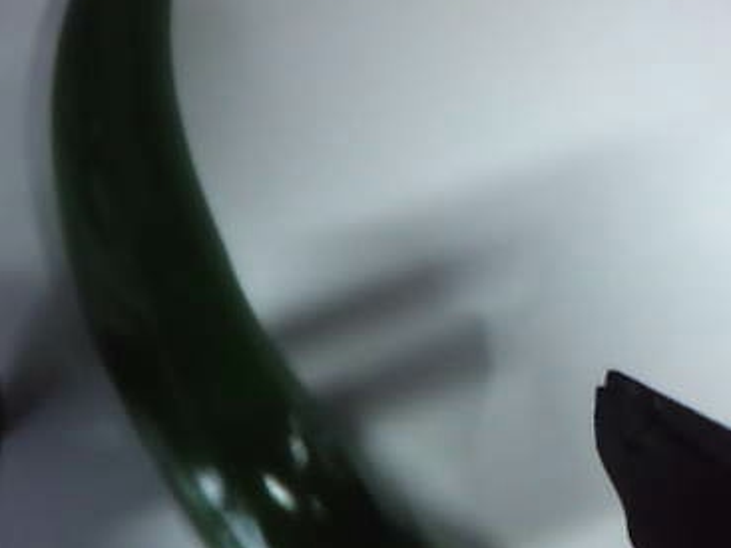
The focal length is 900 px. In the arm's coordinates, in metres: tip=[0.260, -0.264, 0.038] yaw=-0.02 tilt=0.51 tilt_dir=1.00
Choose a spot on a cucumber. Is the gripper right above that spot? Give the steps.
Cucumber: pixel (178, 305)
Going straight down, the gripper lands at: (299, 407)
Error right in the picture ≈ -0.019 m
Error up in the picture ≈ 0.016 m
Picture right, in the arm's axes = (cos(yaw), sin(yaw)) = (cos(-0.02), sin(-0.02)) = (1.000, -0.020)
Picture up, in the arm's axes = (-sin(yaw), cos(yaw)) = (0.020, 1.000)
Move = error right × picture right + error up × picture up = -0.019 × (1.000, -0.020) + 0.016 × (0.020, 1.000) = (-0.019, 0.016) m
Goal = tip + move = (0.260, -0.264) + (-0.019, 0.016) = (0.241, -0.248) m
Distance to move = √((-0.019)² + 0.016²) = 0.025 m
Lined up (within 0.02 m)? 0.025 ≥ 0.02, so no
